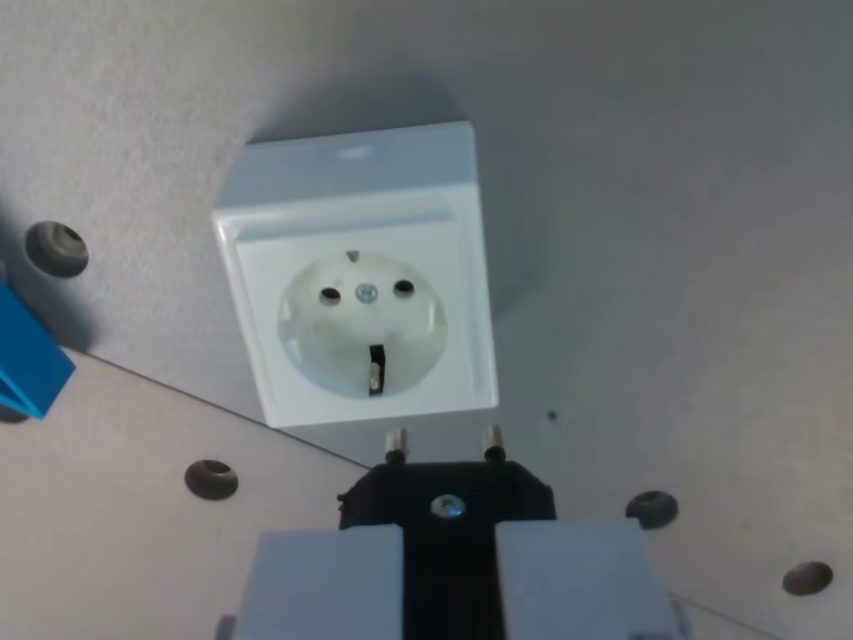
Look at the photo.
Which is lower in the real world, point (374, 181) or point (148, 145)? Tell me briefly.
Point (148, 145) is lower.
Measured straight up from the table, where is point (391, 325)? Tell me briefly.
It's 1.4 inches up.
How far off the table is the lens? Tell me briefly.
It's 8.6 inches up.
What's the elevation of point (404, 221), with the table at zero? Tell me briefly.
Its height is 2.0 inches.
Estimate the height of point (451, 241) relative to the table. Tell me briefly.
Its height is 2.0 inches.
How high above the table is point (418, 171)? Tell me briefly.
It's 1.4 inches up.
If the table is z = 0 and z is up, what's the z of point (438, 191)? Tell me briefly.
Its height is 1.9 inches.
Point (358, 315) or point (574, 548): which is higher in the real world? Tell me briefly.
It's point (574, 548).
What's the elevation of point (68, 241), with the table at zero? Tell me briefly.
Its height is 0.0 inches.
